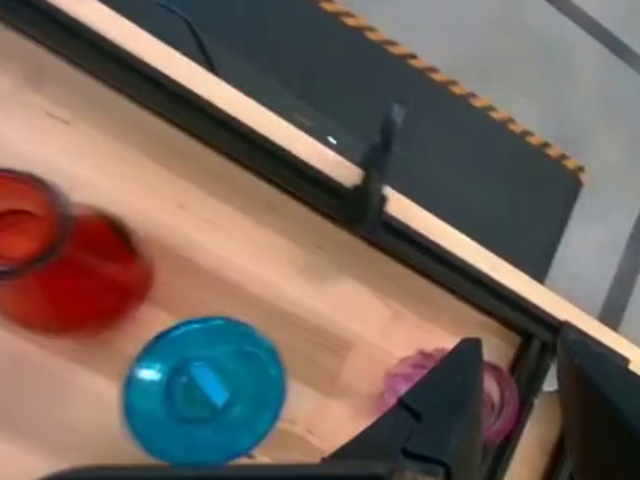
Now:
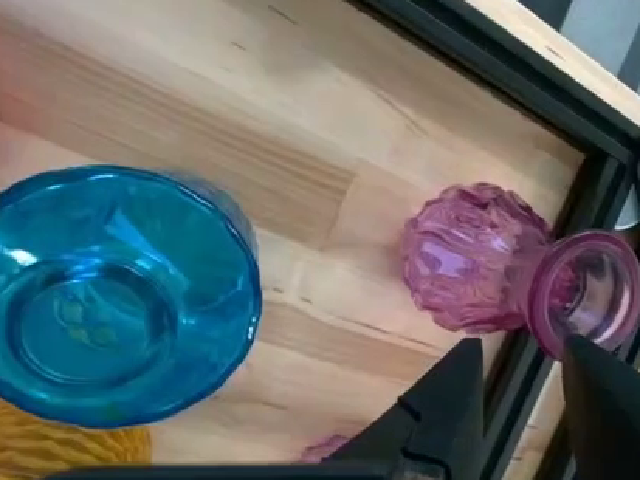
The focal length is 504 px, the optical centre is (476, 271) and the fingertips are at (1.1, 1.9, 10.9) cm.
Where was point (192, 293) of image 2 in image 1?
[244, 394]
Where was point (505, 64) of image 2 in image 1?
[461, 277]
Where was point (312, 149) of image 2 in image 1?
[329, 327]
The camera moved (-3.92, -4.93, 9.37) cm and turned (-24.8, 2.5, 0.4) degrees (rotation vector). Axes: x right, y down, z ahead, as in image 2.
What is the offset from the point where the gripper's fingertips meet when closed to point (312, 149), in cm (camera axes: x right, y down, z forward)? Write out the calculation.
In image 1: (329, 327)
Lens distortion: small
With the camera's turn undone = (329, 327) rotated by (24.8, -2.5, -0.4) degrees = (296, 103)
Disparity in y = 103 − 149 = -46 px
Pixels from centre = 103 − 271 = -168 px
Depth = (focal length × move down − pixels from centre × move ahead) / disparity = (504 × (-4.93) − (-168) × 9.37) / (-46) = (-2484.72 − (-1574.16)) / (-46) = -910.56 / (-46) = 19.8 cm
Right of the camera = (x − centre x) × depth / focal length = (312 − 476) × 19.8 / 504 = -6.4 cm
Down from the camera = (y − centre y) × depth / focal length = (149 − 271) × 19.8 / 504 = -4.8 cm
Offset = (right, down, depth) − fingertips = (-6.4, -4.8, 19.8) − (1.1, 1.9, 10.9) = (-7.5, -6.7, 8.9) cm
Is that point where the fingertips would close? no
